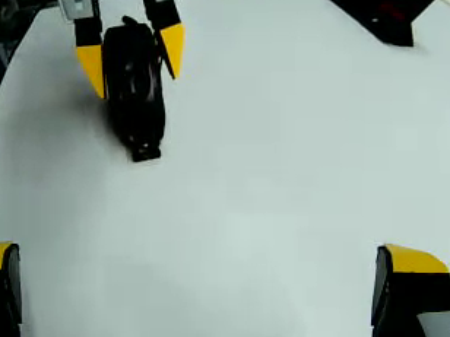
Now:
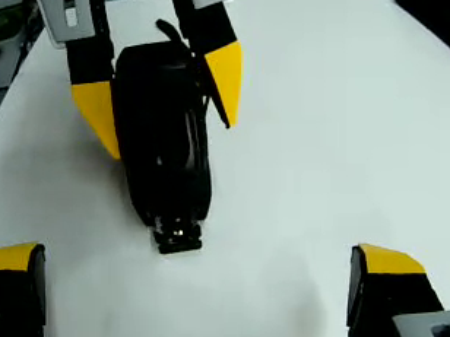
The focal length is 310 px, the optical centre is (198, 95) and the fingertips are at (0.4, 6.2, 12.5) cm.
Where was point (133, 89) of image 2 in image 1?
[114, 50]
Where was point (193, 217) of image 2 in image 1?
[154, 134]
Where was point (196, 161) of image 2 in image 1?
[155, 95]
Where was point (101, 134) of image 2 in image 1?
[93, 80]
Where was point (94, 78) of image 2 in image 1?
[91, 42]
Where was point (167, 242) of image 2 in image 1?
[138, 152]
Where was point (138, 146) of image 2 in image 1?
[120, 81]
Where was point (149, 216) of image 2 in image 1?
[124, 136]
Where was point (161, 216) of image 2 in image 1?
[133, 135]
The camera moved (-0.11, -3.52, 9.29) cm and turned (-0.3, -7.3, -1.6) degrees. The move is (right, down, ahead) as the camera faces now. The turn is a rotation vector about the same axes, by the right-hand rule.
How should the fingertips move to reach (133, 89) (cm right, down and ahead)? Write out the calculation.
In image 1: (114, 50)
Lens distortion: too large to triangulate
Depth ≈ 14.1 cm
Right of the camera = (x - centre x) × depth / focal length = (133 - 198) × 14.1 / 310 = -3.0 cm
Down from the camera = (y - centre y) × depth / focal length = (89 - 95) × 14.1 / 310 = -0.3 cm
From the fingertips = (right, down, depth) - fingertips = (-3.0, -0.3, 14.1) - (0.4, 6.2, 12.5) = (-3.4, -6.5, 1.6) cm
Between the fingers? no
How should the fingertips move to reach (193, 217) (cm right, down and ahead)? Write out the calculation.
In image 1: (154, 134)
Lens distortion: small
With the camera's turn undone = (154, 134) rotated by (0.3, 7.3, 1.6) degrees = (193, 131)
Shift in y = 131 - 217 = -86 px
Pixels from centre = 131 - 95 = 36 px
Depth = (focal length × move down - pixels from centre × move ahead) / shift = (310 × (-3.52) - 36 × 9.29) / (-86) = (-1091.2 - 334.44) / (-86) = -1425.64 / (-86) = 16.6 cm
Right of the camera ≈ -0.3 cm
Down from the camera ≈ 6.9 cm
From the fingertips = (right, down, depth) - fingertips = (-0.3, 6.9, 16.6) - (0.4, 6.2, 12.5) = (-0.7, 0.7, 4.1) cm
Between the fingers? no
